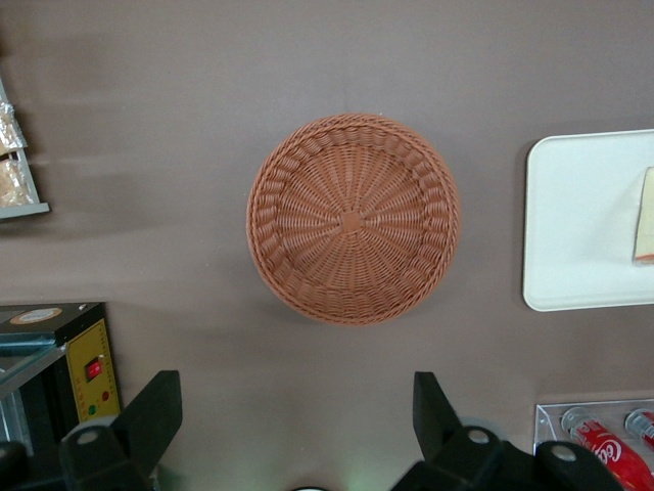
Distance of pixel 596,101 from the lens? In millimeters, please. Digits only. 562
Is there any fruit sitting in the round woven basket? No, the round woven basket is empty.
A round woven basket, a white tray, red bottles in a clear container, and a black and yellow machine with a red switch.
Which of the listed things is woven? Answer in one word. Basket
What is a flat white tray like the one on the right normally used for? Carrying or serving food
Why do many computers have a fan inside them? The fan moves air through the computer to keep its parts from overheating.
